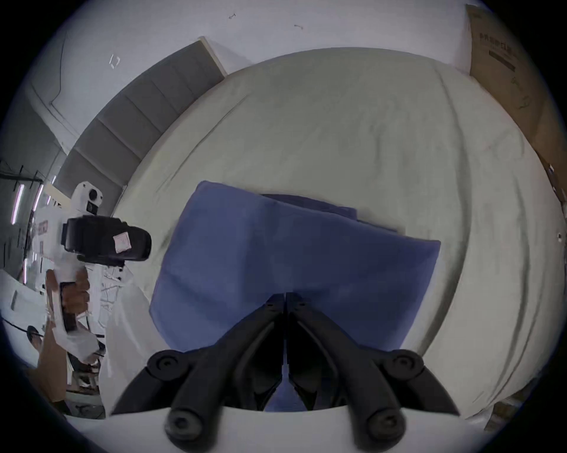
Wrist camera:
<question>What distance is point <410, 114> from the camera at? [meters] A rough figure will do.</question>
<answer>Roughly 0.17 meters.</answer>
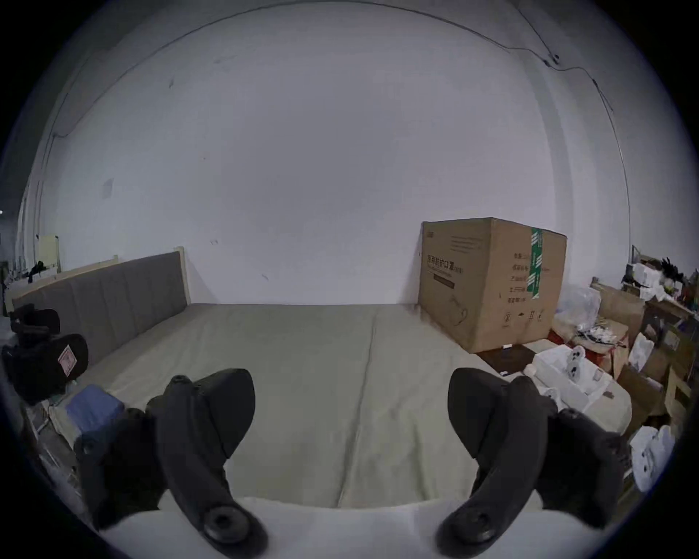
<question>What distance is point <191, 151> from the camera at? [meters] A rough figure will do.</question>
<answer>Roughly 0.93 meters.</answer>
